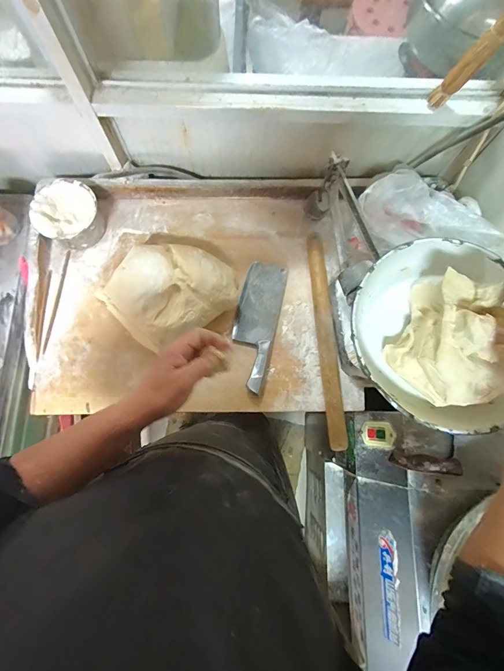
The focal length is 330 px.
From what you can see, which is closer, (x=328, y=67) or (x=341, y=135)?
(x=341, y=135)

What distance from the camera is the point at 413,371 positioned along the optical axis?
42.6 cm

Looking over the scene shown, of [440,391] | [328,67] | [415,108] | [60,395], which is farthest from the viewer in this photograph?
[328,67]

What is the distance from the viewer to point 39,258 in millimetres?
711

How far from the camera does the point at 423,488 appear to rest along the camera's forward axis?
1.999ft

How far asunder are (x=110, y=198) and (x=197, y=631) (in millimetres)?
798

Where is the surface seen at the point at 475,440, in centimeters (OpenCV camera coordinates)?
(40.8, 19.3, 60.6)

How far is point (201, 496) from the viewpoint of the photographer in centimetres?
34.4

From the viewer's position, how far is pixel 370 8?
121.3cm

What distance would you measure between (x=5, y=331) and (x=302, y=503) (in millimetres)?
1159

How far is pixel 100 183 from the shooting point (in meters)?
0.737

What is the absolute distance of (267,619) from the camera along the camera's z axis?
0.249 meters

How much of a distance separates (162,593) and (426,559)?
21.68 inches

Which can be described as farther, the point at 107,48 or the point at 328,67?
the point at 328,67

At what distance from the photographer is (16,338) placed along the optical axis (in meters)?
0.713

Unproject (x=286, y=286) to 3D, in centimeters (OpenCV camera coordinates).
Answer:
(7.7, -10.9, 73.0)

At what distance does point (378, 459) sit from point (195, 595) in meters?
0.525

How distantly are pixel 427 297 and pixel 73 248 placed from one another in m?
0.705

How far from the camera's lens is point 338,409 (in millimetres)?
642

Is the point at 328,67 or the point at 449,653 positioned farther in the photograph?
the point at 328,67

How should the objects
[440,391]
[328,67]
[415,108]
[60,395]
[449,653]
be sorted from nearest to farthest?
[449,653], [440,391], [415,108], [60,395], [328,67]

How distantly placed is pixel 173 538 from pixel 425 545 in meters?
0.528

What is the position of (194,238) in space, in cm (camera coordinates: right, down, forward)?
(-13.2, -22.3, 76.3)
